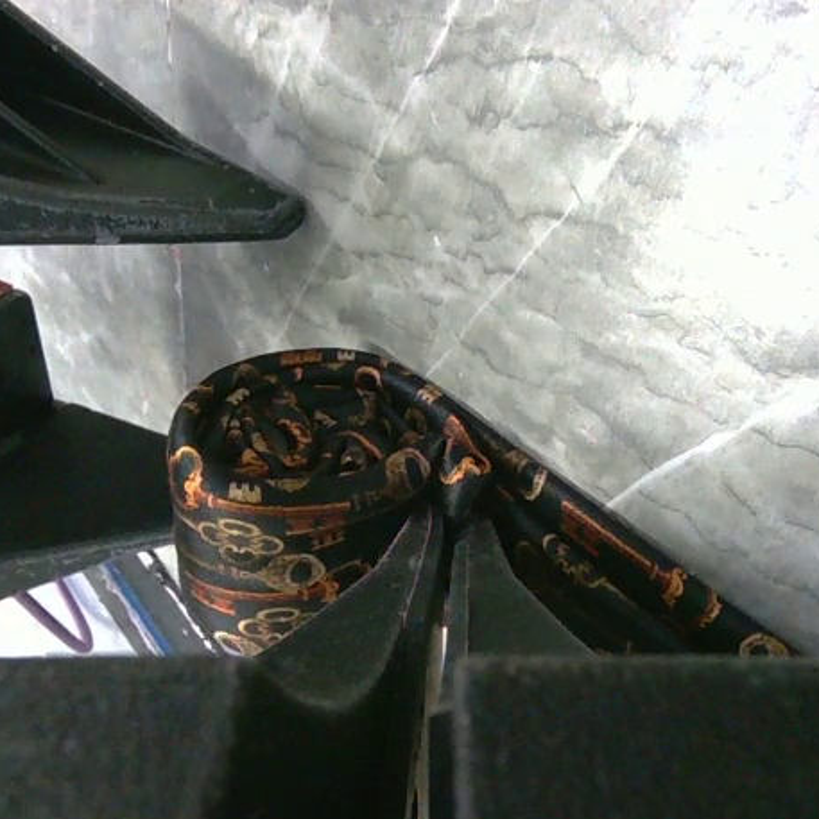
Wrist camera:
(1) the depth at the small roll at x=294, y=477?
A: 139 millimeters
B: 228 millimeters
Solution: A
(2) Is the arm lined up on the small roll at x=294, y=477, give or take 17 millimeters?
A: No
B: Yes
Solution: A
